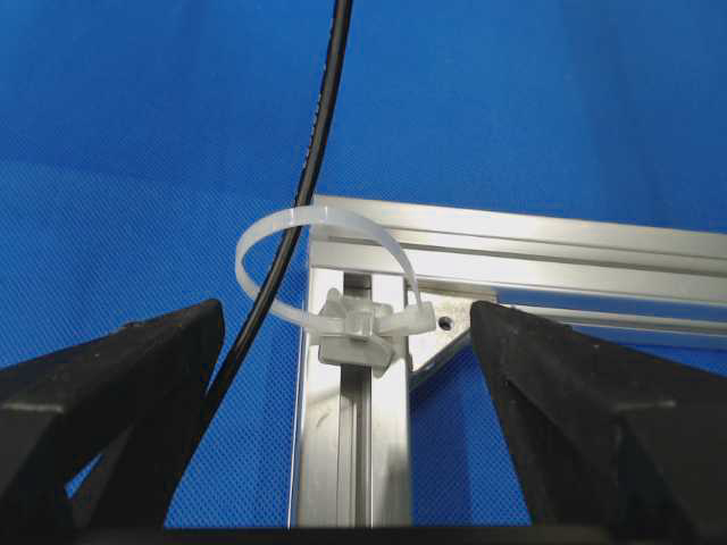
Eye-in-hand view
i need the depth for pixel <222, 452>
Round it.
0.22 metres
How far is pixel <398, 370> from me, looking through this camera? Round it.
0.20 metres
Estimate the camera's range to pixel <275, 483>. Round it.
0.21 metres
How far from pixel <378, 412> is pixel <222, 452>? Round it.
0.05 metres
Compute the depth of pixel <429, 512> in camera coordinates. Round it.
0.21 metres
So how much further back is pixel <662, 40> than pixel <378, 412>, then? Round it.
0.16 metres
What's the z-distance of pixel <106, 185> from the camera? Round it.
0.26 metres
